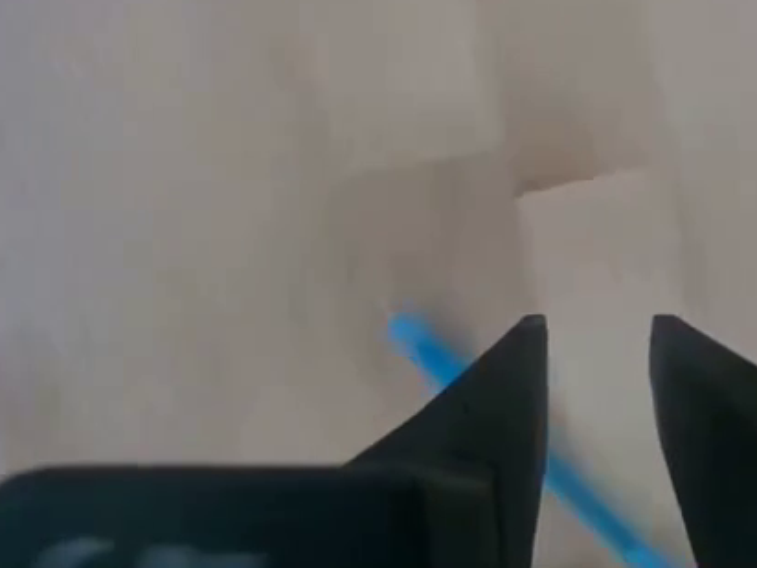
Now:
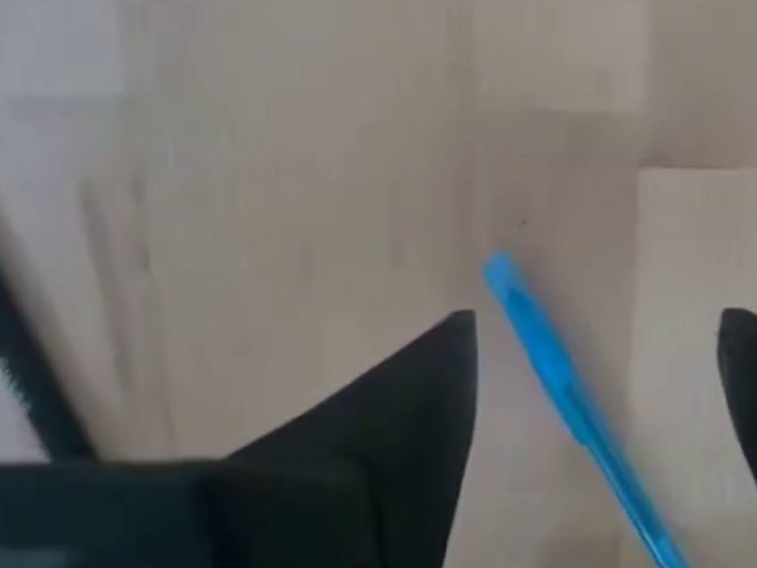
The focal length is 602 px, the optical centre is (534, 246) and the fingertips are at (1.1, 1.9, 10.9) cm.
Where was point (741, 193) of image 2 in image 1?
[616, 197]
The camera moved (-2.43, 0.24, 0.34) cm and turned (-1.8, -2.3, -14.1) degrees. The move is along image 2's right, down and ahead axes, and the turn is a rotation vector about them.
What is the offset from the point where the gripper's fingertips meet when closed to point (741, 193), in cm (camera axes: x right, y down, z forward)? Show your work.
In image 1: (616, 197)
Lens distortion: small
Corrected for the turn = (616, 197) rotated by (1.8, 2.3, 14.1) degrees = (653, 202)
Parallax in x = 653 - 741 = -88 px
Pixels from centre = 653 - 534 = 119 px
Depth = (focal length * move right - pixels from centre * move ahead) / parallax = (602 * (-2.43) - 119 * 0.34) / (-88) = (-1462.86 - 40.46) / (-88) = -1503.32 / (-88) = 17.1 cm
Right of the camera = (x - centre x) * depth / focal length = (741 - 534) * 17.1 / 602 = 5.9 cm
Down from the camera = (y - centre y) * depth / focal length = (193 - 246) * 17.1 / 602 = -1.5 cm
From the fingertips = (right, down, depth) - fingertips = (5.9, -1.5, 17.1) - (1.1, 1.9, 10.9) = (4.8, -3.4, 6.2) cm
If I closed now, would that point be between the fingertips? no
